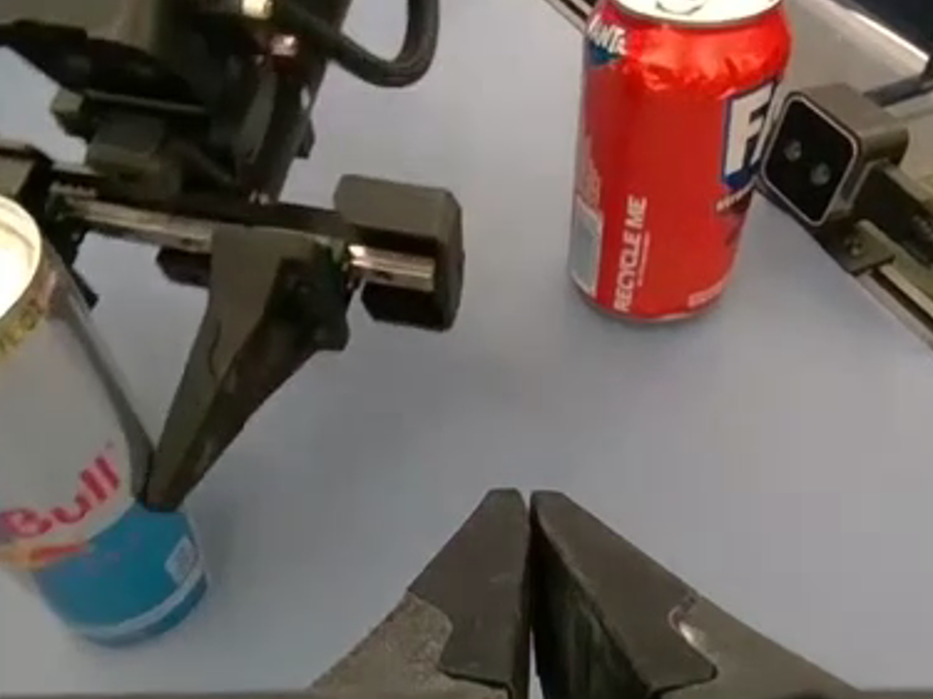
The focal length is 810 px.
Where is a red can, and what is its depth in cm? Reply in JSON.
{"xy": [687, 36], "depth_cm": 23.8}
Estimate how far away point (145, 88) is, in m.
0.210
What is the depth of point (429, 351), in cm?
31.7
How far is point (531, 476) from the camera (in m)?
0.278
